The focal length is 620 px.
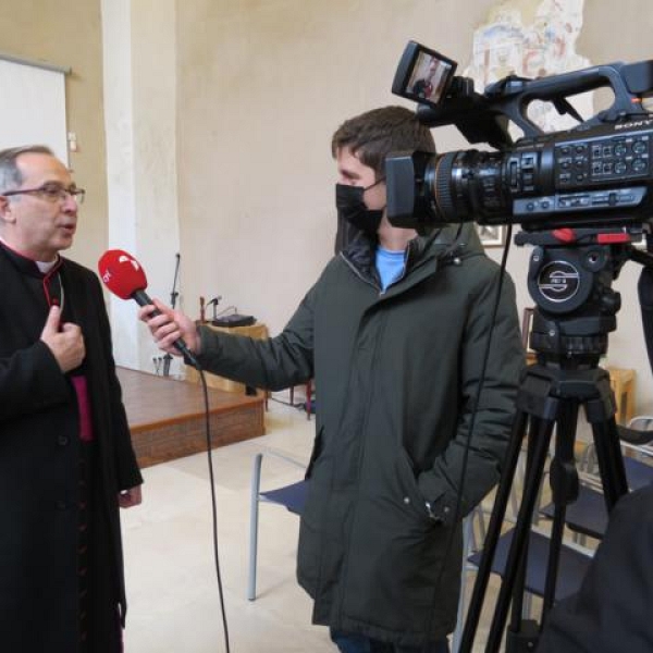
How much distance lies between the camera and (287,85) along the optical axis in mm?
4887

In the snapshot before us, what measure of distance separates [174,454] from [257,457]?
1560mm

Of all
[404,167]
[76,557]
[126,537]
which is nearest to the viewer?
[404,167]

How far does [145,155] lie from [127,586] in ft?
14.1

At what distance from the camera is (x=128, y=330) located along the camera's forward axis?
5.78 m

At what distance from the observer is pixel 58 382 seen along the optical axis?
1.27 metres

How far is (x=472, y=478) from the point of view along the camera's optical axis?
110cm

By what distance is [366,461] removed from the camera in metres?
1.12

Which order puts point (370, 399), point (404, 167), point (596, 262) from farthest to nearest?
point (370, 399)
point (404, 167)
point (596, 262)

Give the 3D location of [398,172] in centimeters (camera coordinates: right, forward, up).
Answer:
(10, 84, 21)

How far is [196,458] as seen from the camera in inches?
143

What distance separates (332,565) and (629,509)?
686mm

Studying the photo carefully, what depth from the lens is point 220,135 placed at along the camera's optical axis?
5480 mm

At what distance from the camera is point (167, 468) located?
3457 millimetres

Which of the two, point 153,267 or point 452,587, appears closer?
point 452,587

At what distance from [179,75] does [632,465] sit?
5186 mm

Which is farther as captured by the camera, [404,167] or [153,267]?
[153,267]

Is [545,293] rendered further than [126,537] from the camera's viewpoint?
No

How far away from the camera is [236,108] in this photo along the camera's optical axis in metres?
5.31

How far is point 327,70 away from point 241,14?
1.17 meters

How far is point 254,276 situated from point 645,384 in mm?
3168

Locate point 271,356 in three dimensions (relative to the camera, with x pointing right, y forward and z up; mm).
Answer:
(-117, 1330, -64)

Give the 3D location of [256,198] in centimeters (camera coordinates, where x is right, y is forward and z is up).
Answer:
(-59, 523, 107)
